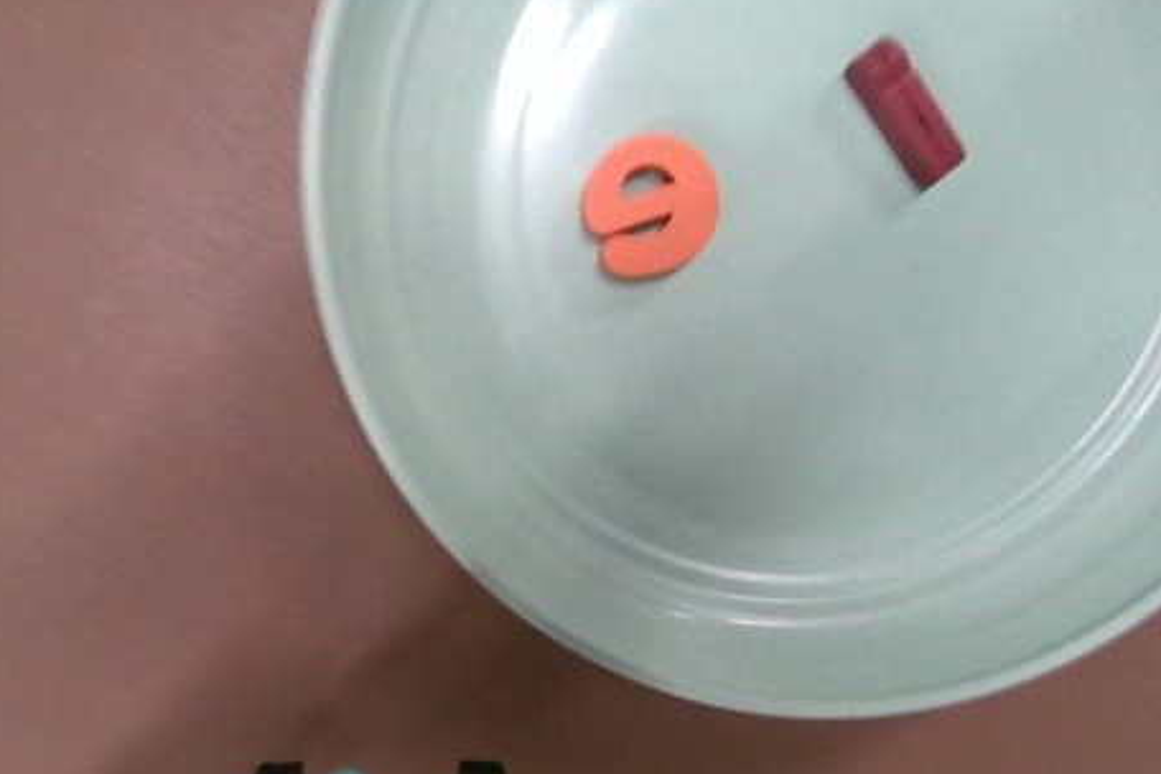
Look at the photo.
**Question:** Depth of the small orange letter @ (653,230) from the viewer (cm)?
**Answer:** 18.9 cm

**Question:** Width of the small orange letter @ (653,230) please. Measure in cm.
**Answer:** 2.5 cm

